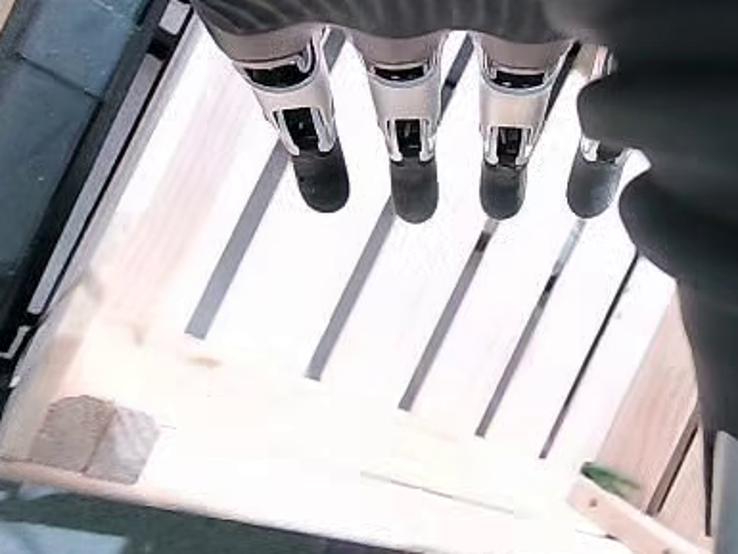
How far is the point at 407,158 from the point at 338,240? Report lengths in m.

roughly 0.229 m

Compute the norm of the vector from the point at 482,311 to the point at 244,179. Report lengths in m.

roughly 0.191 m

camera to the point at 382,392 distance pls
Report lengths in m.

roughly 0.425 m

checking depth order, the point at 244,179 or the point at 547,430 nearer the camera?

the point at 244,179

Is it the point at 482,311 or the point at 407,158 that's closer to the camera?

the point at 407,158

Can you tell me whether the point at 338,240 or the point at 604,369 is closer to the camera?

the point at 338,240

